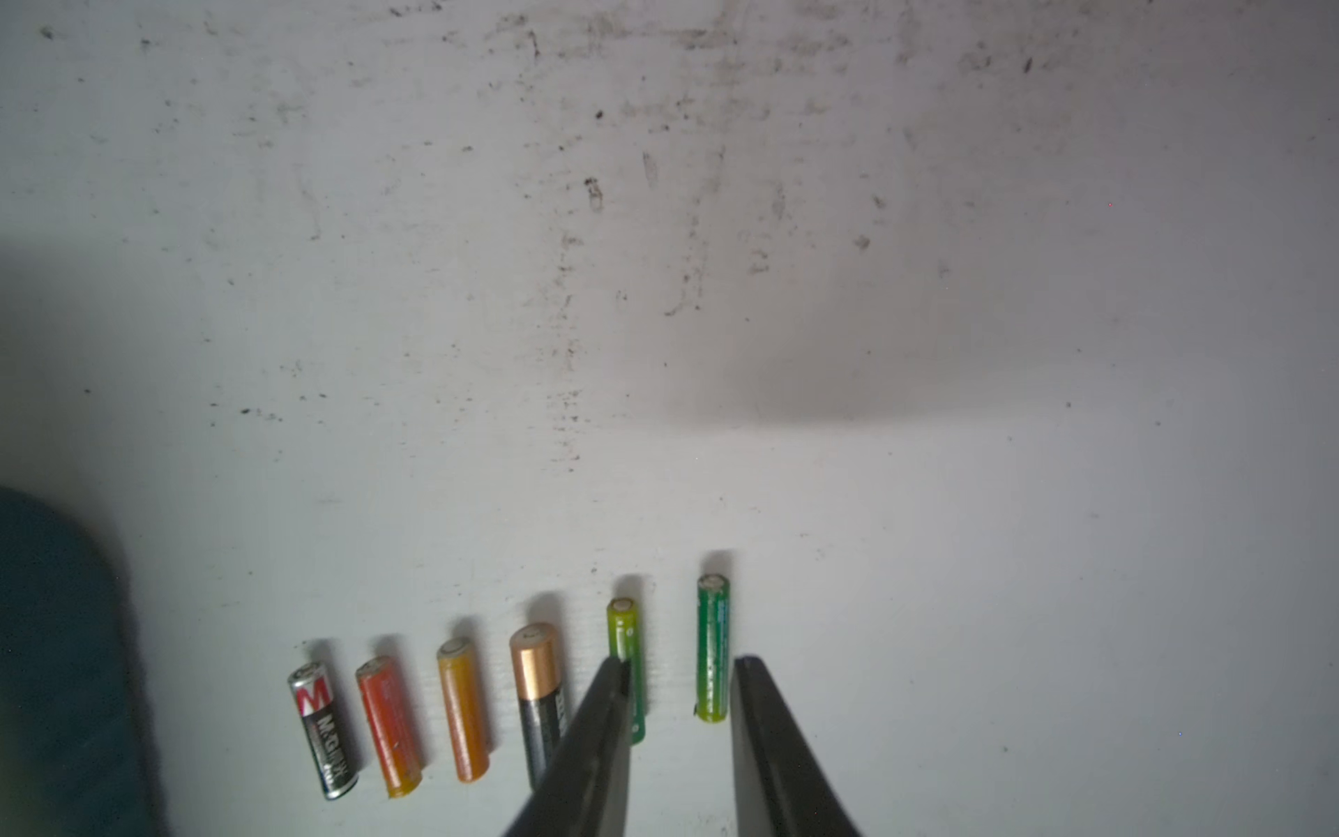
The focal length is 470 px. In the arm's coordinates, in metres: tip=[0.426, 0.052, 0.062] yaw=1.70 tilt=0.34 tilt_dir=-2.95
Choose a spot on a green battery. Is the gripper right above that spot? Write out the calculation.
Green battery: pixel (713, 585)
Where the gripper would land: (674, 562)
Error right in the picture ≈ 0.013 m
Error up in the picture ≈ -0.005 m
Picture right, in the arm's axes = (cos(yaw), sin(yaw)) = (cos(1.70), sin(1.70)) = (-0.129, 0.992)
Picture up, in the arm's axes = (-sin(yaw), cos(yaw)) = (-0.992, -0.129)
Move = error right · picture right + error up · picture up = 0.013 · (-0.129, 0.992) + (-0.005) · (-0.992, -0.129) = (0.003, 0.014) m
Target = tip + move = (0.426, 0.052) + (0.003, 0.014) = (0.429, 0.066) m
Length of the move = √(0.003² + 0.014²) = 0.014 m
Lined up (within 0.02 m)? 0.014 < 0.02, so yes
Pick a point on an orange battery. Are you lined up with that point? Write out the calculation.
Orange battery: pixel (379, 675)
Where the gripper would land: (674, 562)
Error right in the picture ≈ -0.095 m
Error up in the picture ≈ -0.035 m
Picture right, in the arm's axes = (cos(yaw), sin(yaw)) = (cos(1.70), sin(1.70)) = (-0.129, 0.992)
Picture up, in the arm's axes = (-sin(yaw), cos(yaw)) = (-0.992, -0.129)
Move = error right · picture right + error up · picture up = -0.095 · (-0.129, 0.992) + (-0.035) · (-0.992, -0.129) = (0.047, -0.090) m
Target = tip + move = (0.426, 0.052) + (0.047, -0.090) = (0.473, -0.038) m
Length of the move = √(0.047² + (-0.090)²) = 0.102 m
Lined up (within 0.02 m)? 0.102 ≥ 0.02, so no
